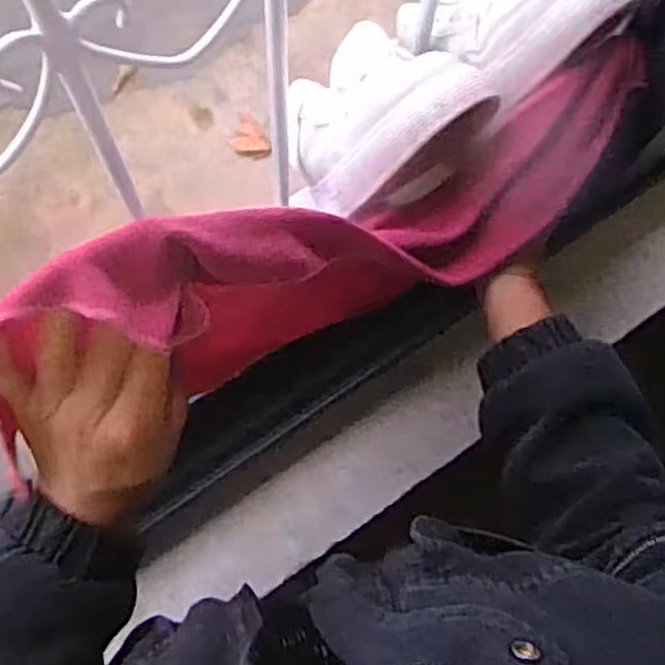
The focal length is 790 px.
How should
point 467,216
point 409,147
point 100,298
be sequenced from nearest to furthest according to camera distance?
point 100,298 < point 409,147 < point 467,216

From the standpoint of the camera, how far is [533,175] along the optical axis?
1.737ft

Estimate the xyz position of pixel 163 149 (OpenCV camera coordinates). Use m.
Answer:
(-0.383, -0.414, 1.779)

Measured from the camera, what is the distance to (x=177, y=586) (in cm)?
61.9

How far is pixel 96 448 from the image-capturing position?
0.363m

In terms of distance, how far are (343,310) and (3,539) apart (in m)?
0.241

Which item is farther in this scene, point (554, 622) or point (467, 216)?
point (467, 216)

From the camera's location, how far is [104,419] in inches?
14.13

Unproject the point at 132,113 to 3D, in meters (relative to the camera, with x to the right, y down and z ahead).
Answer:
(-0.435, -0.475, 1.712)

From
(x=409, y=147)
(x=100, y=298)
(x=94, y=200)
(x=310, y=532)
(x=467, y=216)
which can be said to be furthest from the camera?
(x=94, y=200)

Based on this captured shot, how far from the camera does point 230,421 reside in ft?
2.215

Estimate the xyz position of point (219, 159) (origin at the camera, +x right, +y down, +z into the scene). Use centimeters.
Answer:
(-26.5, -40.5, 184.3)

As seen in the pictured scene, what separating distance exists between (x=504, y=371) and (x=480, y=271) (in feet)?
0.234

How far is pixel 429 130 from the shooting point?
47.1cm

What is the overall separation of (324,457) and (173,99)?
130.5 centimetres

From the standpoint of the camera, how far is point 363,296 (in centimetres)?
50.7

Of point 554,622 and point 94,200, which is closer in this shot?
point 554,622

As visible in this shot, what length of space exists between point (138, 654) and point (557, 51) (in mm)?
428

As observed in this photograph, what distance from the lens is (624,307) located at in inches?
28.53

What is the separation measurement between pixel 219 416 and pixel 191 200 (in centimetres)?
125.8

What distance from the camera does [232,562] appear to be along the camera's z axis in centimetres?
63.5

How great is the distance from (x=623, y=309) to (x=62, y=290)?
1.823ft

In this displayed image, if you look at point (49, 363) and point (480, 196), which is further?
point (480, 196)
